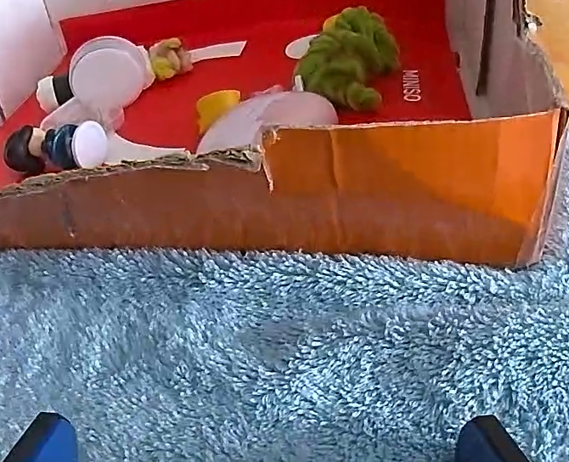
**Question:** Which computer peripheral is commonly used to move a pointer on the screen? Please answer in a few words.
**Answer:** A computer mouse

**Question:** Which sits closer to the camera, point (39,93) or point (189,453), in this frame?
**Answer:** Point (189,453).

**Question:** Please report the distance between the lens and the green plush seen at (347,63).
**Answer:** Around 21.6 cm.

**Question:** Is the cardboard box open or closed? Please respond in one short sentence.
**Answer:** The cardboard box is open.

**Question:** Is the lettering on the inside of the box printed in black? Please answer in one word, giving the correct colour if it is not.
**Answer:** White

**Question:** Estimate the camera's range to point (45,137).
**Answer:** Around 21.3 cm.

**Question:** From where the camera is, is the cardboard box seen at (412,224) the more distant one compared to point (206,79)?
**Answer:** No.

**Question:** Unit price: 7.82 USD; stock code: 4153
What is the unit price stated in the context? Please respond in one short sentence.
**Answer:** The unit price is 7.82 USD.

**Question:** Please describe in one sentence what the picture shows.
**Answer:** The picture shows a box with a red interior holding small figures, a green fluffy item and other objects, resting on a blue fleecy fabric.

